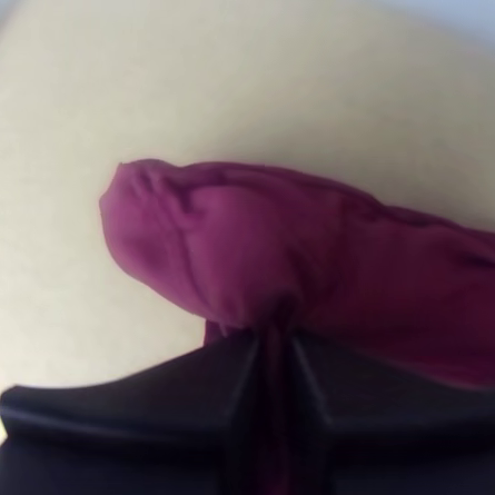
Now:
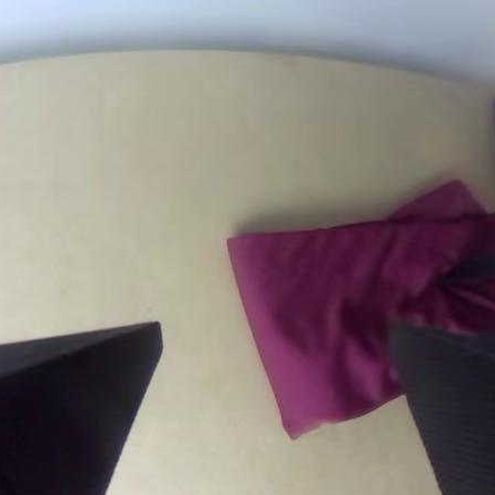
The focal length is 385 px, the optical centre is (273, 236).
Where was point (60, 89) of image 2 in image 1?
[417, 49]
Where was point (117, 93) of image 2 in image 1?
[466, 76]
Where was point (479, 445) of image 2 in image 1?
on the gripper
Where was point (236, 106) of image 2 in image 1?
out of view
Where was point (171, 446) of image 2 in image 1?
out of view
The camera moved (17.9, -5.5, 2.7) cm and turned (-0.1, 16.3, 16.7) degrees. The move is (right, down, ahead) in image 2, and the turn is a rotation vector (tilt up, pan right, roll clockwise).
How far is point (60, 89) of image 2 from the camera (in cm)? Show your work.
Match in image 1: (417, 49)
Lens distortion: too large to triangulate
Estimated depth ≈ 28.8 cm
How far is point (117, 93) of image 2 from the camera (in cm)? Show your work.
Match in image 1: (466, 76)
Lens distortion: too large to triangulate
Estimated depth ≈ 30.8 cm
